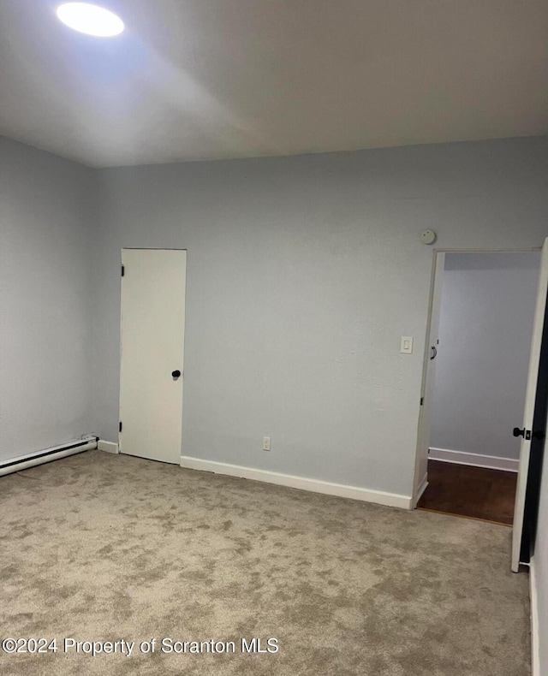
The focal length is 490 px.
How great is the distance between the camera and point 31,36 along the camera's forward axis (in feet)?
6.86

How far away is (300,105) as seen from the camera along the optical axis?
8.76 ft

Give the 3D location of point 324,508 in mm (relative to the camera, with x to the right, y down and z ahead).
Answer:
(359, 1223, 3486)

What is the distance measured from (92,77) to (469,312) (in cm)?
397

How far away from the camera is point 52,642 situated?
2.05 metres

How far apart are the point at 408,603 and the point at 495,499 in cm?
195

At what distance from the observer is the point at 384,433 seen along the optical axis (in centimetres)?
357

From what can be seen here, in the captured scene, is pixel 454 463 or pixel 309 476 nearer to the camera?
pixel 309 476

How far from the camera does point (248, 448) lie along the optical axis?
4020 millimetres

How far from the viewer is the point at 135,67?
7.59 ft

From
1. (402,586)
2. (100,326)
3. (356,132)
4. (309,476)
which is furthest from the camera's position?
(100,326)

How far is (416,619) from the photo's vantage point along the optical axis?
90.6 inches

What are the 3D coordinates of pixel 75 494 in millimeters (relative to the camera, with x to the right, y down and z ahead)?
(-1453, 1146, 3570)

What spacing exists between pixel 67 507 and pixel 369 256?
275cm

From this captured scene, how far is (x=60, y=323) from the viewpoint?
14.0ft

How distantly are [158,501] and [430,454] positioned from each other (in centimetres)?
301

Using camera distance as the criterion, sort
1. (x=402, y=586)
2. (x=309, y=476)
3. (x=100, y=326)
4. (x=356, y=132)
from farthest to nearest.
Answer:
(x=100, y=326)
(x=309, y=476)
(x=356, y=132)
(x=402, y=586)

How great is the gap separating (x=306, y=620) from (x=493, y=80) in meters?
2.66

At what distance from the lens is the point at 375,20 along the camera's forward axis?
182cm

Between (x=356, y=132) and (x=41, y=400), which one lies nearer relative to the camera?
(x=356, y=132)

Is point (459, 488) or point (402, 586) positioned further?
point (459, 488)

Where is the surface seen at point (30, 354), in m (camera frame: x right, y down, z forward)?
(-2.00, 0.14, 4.01)

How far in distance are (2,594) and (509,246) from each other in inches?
136
